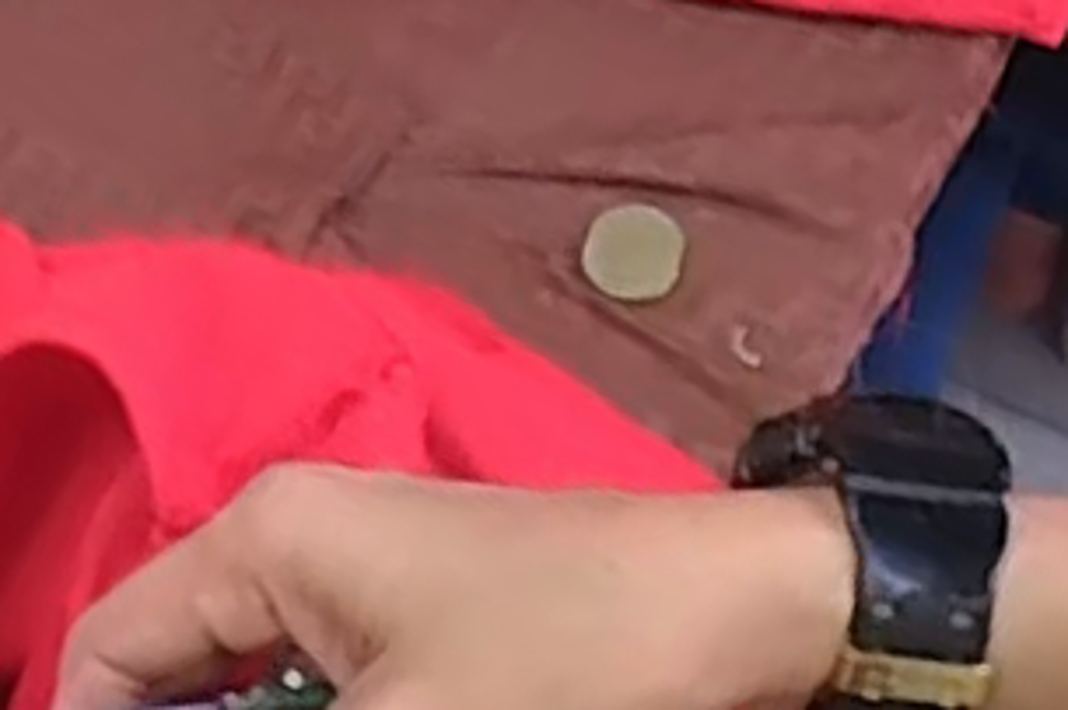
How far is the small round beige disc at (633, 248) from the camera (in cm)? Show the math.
Edges: (578, 254), (687, 254)
Actual span: about 3.0 cm
Span in pixels = 687 - 578 = 109 px
Focal length: about 2000 px
Depth = focal length * actual span / span in pixels = 2000 * 3.0 / 109 = 55.0 cm
